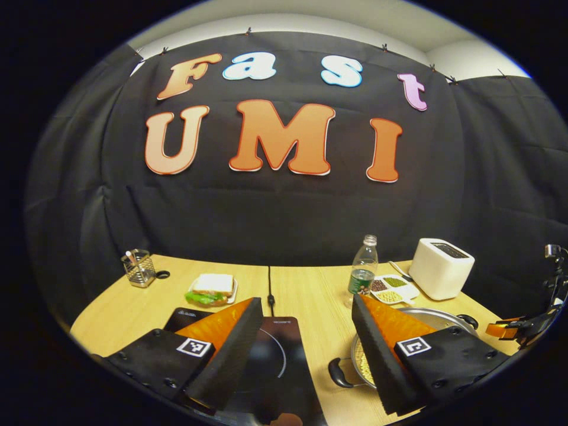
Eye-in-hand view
Between pixel 268,173 and pixel 430,281, the one that comes first in depth is pixel 430,281.
From the viewpoint of this photo, pixel 395,193 is twenty-seven inches away.
In this image, the depth of pixel 179,249 is roughly twenty-nine inches.
The camera is separated from pixel 350,259 by twenty-nine inches.
Pixel 382,125 has a depth from the camera of twenty-four inches.
From the lens, pixel 174,259 is about twenty-seven inches away.
